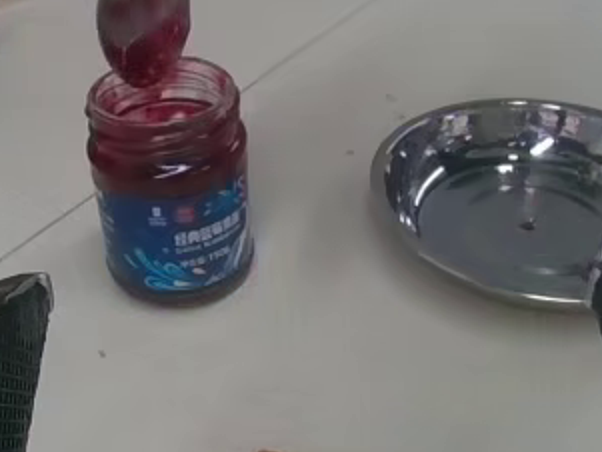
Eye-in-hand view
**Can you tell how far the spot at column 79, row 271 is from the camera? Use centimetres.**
31.5 centimetres

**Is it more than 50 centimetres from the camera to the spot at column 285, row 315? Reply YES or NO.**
NO

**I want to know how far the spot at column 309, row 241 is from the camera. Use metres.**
0.331 metres

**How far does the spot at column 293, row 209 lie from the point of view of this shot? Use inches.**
13.7 inches

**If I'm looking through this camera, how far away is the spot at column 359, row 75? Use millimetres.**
454 millimetres

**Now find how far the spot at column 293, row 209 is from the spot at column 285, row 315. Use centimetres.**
6.6 centimetres

